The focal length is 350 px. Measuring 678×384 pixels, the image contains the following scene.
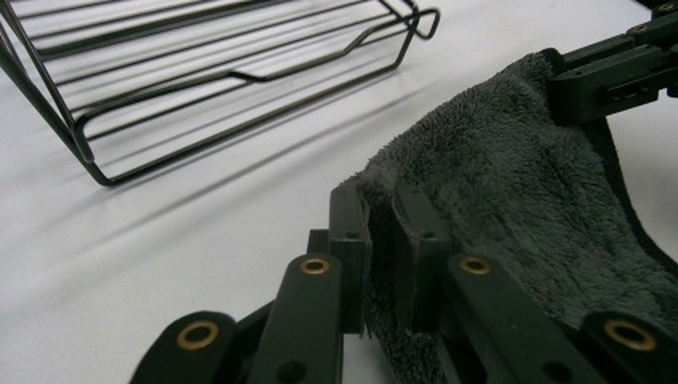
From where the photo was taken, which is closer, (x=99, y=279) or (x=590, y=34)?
(x=99, y=279)

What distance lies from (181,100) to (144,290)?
111mm

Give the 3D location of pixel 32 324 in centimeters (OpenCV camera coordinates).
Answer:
(-11.6, 5.0, 13.0)

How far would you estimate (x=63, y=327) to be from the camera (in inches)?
5.15

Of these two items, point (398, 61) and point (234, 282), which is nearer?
point (234, 282)

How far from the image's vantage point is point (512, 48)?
29.6 centimetres

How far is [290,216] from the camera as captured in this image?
0.17 meters

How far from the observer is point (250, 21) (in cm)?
25.3

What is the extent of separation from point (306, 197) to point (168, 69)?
0.400ft

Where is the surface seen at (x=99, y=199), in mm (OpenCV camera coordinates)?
(-112, 3, 160)

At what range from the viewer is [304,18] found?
0.27 meters

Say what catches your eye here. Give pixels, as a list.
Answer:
- wire rack (199, 72)

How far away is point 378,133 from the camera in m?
0.21

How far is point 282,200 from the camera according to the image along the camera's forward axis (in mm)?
177

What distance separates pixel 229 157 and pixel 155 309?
82mm

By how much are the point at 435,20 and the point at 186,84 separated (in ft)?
0.67

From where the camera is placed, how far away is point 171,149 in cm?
18.2

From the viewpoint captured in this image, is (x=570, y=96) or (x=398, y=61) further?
(x=398, y=61)
